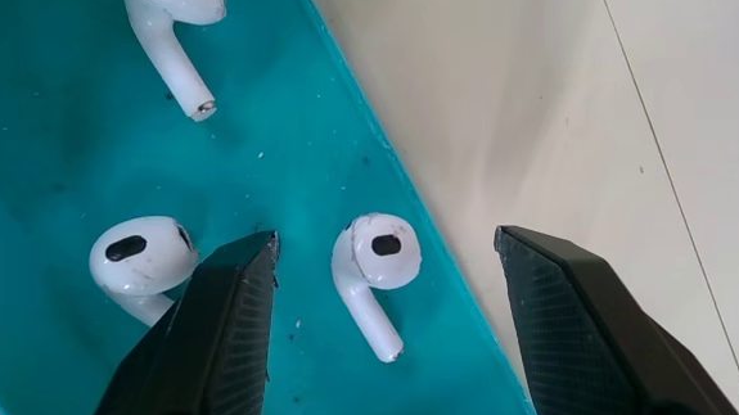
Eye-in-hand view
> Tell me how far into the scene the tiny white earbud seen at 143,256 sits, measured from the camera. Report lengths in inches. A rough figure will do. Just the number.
4
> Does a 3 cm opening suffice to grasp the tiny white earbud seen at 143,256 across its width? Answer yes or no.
Yes
